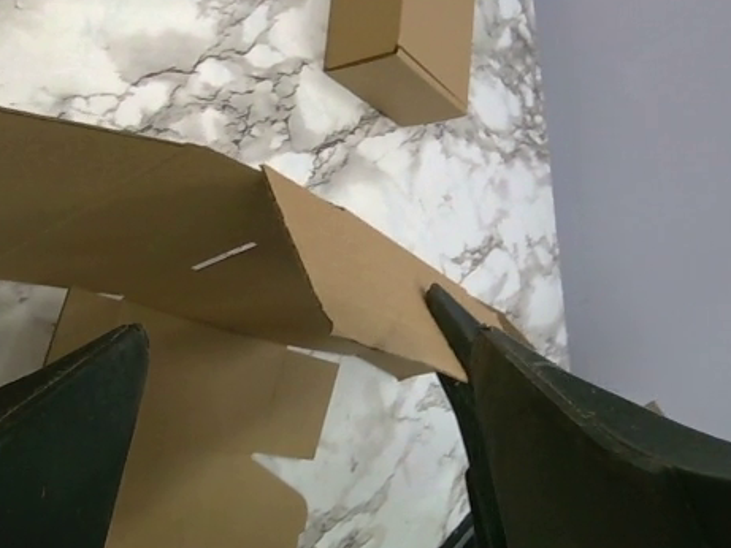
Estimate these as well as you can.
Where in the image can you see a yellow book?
No yellow book in view, so I can't say.

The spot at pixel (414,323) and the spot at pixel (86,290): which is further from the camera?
The spot at pixel (86,290) lies farther out.

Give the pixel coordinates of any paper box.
(107,224)

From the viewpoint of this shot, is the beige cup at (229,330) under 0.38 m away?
The camera can't see the beige cup from here.

